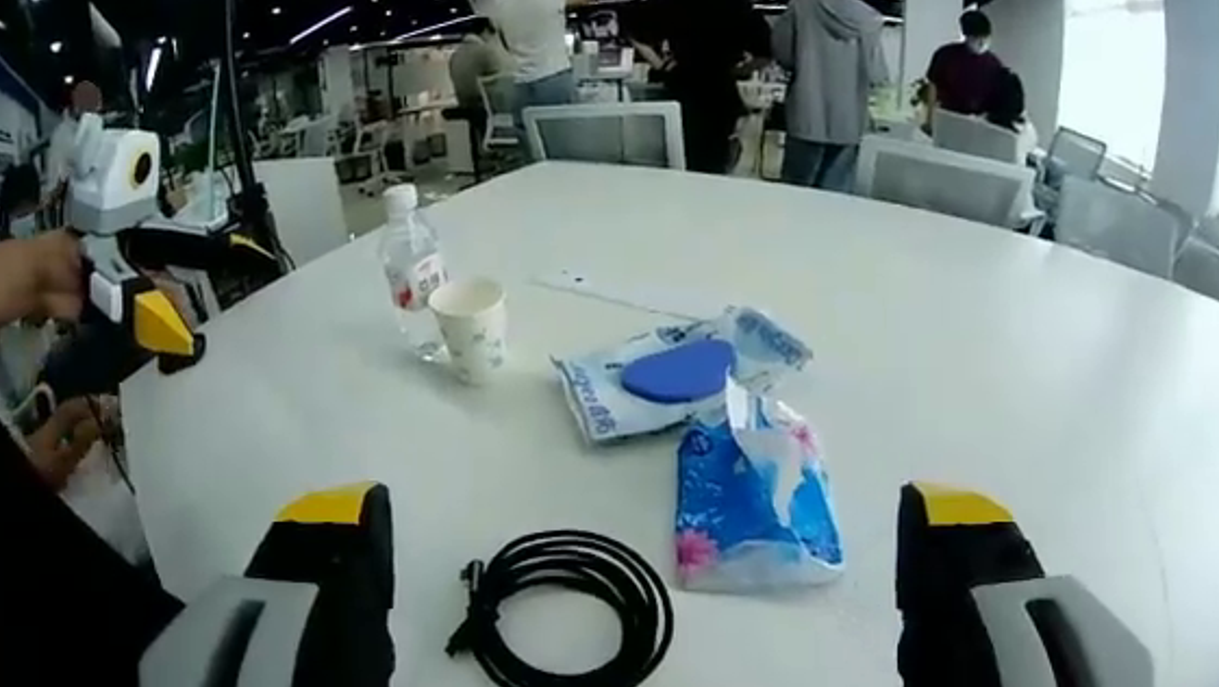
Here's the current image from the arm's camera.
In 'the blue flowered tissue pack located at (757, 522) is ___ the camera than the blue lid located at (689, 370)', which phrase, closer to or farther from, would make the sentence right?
closer to
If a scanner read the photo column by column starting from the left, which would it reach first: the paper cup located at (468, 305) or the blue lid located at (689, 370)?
the paper cup
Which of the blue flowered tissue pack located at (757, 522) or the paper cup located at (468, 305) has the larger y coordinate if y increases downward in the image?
the blue flowered tissue pack
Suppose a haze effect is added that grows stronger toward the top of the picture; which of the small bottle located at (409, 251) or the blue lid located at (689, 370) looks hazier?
the small bottle
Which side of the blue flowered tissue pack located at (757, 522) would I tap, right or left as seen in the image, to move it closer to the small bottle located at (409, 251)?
right
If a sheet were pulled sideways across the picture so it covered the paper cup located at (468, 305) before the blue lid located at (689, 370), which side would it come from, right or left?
left
